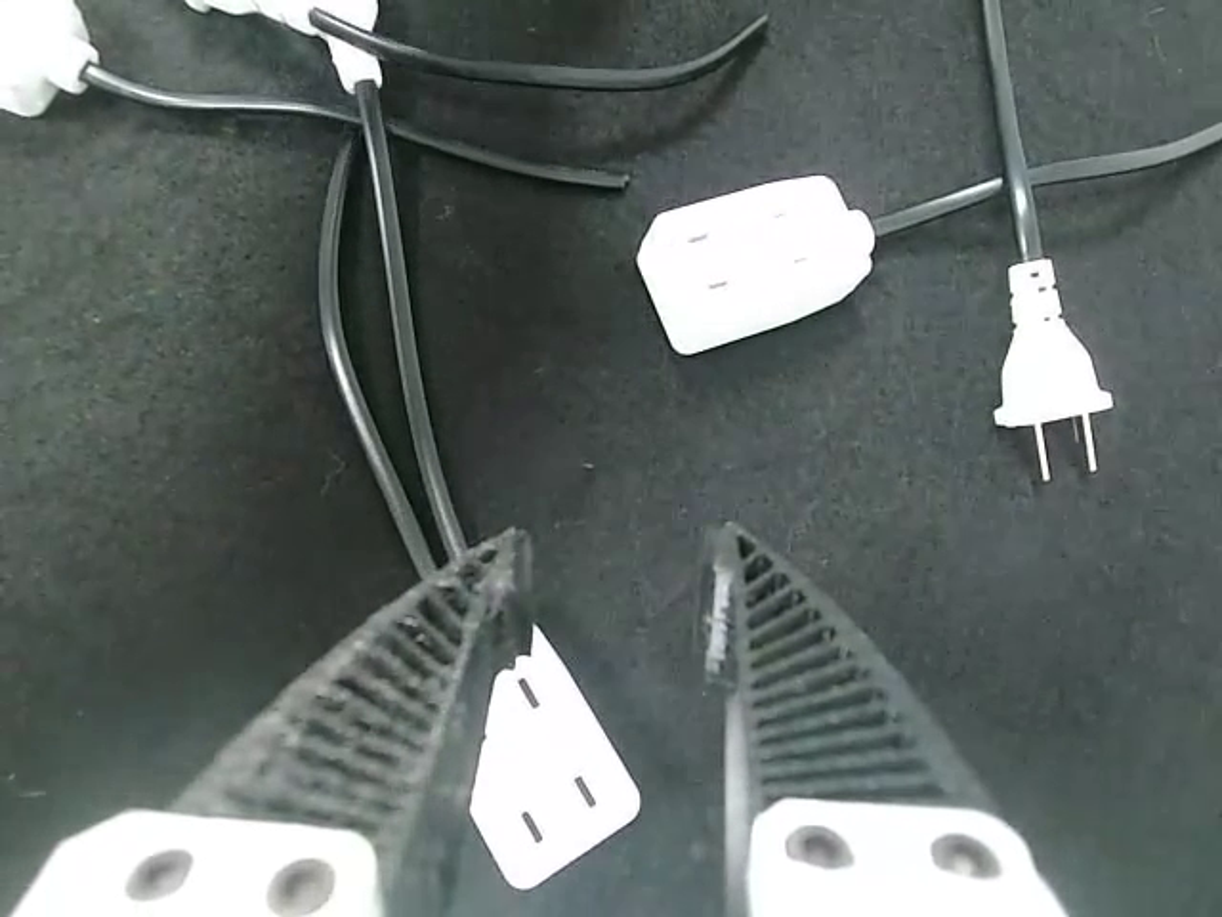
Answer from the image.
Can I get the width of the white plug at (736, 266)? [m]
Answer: Roughly 0.032 m.
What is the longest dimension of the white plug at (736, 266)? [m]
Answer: Roughly 0.055 m.
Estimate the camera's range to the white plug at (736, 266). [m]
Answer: Roughly 0.196 m.
